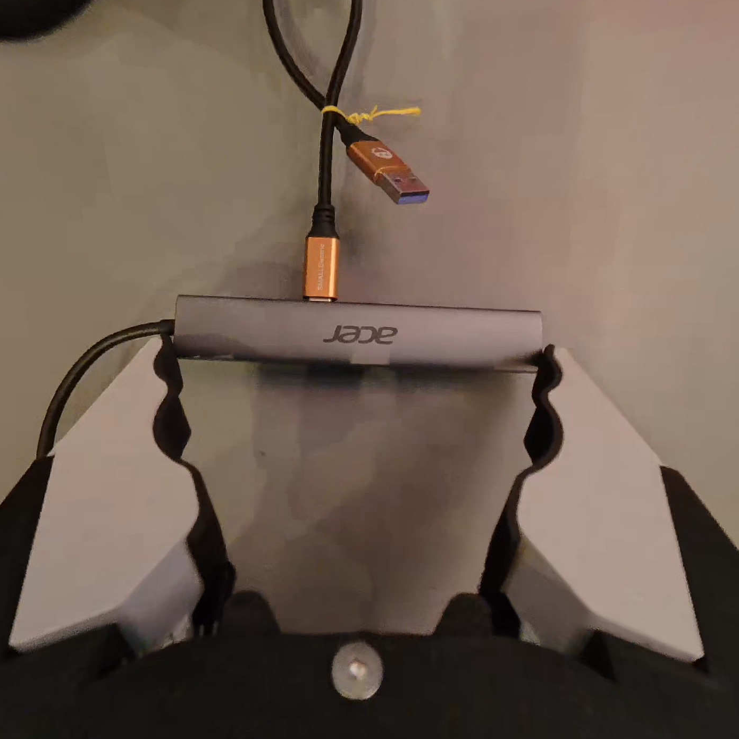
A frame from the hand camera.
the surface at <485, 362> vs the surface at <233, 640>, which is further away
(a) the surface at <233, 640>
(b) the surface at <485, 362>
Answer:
(b) the surface at <485, 362>
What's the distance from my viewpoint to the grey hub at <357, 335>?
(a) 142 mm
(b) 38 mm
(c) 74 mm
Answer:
(a) 142 mm
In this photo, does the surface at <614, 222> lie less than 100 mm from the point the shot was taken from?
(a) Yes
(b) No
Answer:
(b) No
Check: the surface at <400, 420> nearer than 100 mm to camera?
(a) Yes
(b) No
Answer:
(b) No
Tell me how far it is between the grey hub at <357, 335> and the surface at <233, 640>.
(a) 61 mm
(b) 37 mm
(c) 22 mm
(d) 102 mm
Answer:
(d) 102 mm
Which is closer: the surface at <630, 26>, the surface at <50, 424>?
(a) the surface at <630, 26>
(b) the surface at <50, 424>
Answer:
(b) the surface at <50, 424>
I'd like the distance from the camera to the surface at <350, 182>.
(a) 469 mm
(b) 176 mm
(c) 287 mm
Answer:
(b) 176 mm
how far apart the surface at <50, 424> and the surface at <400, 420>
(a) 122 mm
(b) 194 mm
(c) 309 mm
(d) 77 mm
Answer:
(a) 122 mm
